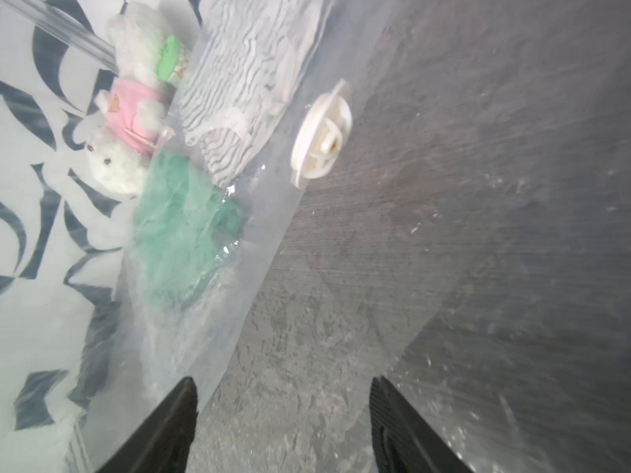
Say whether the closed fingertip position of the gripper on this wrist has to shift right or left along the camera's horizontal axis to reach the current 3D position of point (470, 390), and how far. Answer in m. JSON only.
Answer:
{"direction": "right", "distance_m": 0.078}

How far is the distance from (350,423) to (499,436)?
2.91 inches

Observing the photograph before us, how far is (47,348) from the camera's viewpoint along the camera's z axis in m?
0.478

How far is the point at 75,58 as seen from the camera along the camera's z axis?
1.702 ft

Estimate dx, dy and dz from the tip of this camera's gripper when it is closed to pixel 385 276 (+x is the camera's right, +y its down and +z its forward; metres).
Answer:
(0.049, -0.028, 0.069)

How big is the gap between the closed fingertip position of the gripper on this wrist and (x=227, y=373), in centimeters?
18.2

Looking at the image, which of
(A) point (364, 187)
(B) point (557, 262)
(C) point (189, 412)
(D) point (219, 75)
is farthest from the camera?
(D) point (219, 75)

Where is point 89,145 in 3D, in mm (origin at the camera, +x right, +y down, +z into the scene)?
(-407, -153, 444)

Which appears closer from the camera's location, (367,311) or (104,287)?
(367,311)

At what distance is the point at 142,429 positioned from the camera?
0.065m

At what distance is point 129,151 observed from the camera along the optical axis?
0.461 meters

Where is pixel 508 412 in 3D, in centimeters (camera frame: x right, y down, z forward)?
(8.0, 6.9, 11.8)

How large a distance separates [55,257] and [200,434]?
0.498 m

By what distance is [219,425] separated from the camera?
0.775ft

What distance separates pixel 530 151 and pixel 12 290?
2.446 feet

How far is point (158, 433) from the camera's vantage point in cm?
6.3

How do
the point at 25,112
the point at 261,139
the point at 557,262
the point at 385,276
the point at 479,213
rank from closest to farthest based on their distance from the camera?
the point at 557,262 → the point at 479,213 → the point at 385,276 → the point at 261,139 → the point at 25,112

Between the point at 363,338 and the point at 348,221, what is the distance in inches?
2.86

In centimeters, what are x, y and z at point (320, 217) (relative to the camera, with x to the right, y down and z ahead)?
(0.3, -1.4, 20.9)

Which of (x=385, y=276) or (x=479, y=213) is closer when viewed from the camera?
(x=479, y=213)

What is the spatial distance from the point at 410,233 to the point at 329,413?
11.6 cm

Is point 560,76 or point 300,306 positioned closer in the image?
point 560,76

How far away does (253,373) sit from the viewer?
0.220 metres

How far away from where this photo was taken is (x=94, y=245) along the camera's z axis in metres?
0.543

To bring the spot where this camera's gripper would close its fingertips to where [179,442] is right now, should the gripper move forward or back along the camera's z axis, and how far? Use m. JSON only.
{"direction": "back", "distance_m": 0.024}

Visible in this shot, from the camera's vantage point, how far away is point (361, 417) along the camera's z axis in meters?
0.155

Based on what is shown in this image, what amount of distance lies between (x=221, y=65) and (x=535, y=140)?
376 mm
